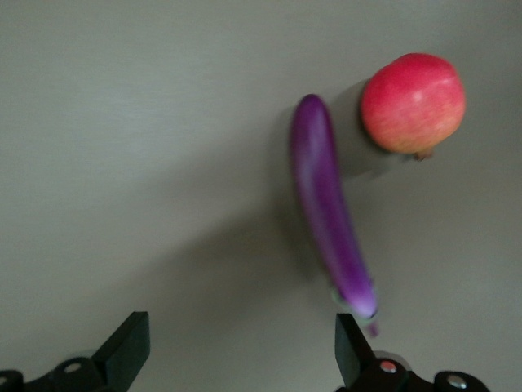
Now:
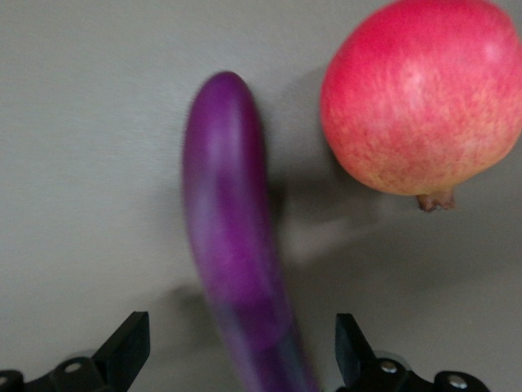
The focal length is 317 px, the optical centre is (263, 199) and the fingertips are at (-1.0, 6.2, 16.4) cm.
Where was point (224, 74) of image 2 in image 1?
[312, 96]
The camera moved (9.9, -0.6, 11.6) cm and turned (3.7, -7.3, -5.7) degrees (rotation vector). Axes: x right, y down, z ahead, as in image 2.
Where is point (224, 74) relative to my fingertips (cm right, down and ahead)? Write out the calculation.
Same point in image 1: (312, 96)
Lens distortion: small
Without the rotation = (312, 96) rotated by (-3.7, 7.3, 5.7) degrees = (362, 123)
Shift in x = 362 − 224 = 138 px
Pixels from centre = 362 − 263 = 99 px
Depth = (focal length × move right − pixels from centre × move ahead) / shift = (317 × 9.9 − 99 × 11.6) / 138 = (3138.3 − 1148.4) / 138 = 1989.9 / 138 = 14.4 cm
Right of the camera = (x − centre x) × depth / focal length = (224 − 263) × 14.4 / 317 = -1.8 cm
Down from the camera = (y − centre y) × depth / focal length = (74 − 199) × 14.4 / 317 = -5.7 cm
Offset = (right, down, depth) − fingertips = (-1.8, -5.7, 14.4) − (-1.0, 6.2, 16.4) = (-0.8, -11.9, -2.0) cm
Between the fingers? no
